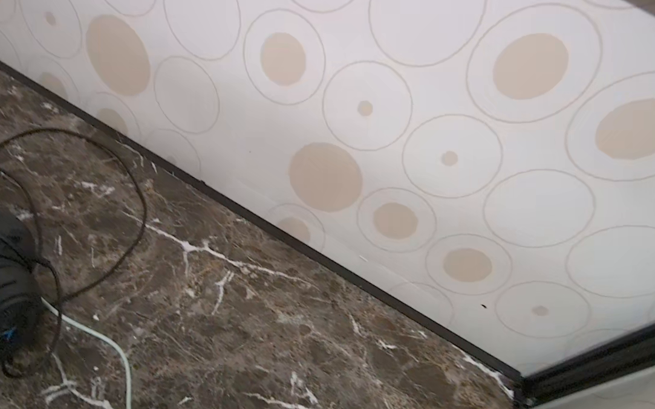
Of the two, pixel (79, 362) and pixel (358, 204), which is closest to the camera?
pixel (79, 362)
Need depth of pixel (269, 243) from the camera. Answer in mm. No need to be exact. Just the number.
590
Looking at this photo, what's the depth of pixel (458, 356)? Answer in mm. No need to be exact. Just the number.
613
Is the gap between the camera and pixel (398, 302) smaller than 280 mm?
No
